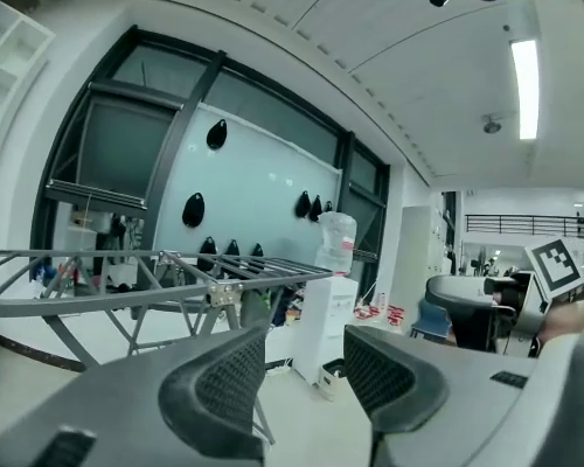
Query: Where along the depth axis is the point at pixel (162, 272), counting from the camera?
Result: roughly 0.62 m
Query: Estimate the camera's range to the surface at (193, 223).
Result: roughly 1.22 m
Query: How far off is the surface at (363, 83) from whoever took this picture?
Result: roughly 1.47 m
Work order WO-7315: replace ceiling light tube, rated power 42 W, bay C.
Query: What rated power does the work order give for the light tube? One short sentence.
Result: The work order gives a rated power of 42 W.
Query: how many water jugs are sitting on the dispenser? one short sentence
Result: There is one water jug on the dispenser.
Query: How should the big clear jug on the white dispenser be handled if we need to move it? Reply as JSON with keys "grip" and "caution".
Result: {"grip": "support it with two hands or two arms around the body and keep it steady", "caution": "it may be heavy with water, so lift slowly and avoid spilling"}
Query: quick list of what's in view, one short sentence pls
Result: There's a metal truss frame, a water dispenser with a jug, dark-framed windows, black teardrop-shaped pieces, a ceiling light and a black-and-white marker.
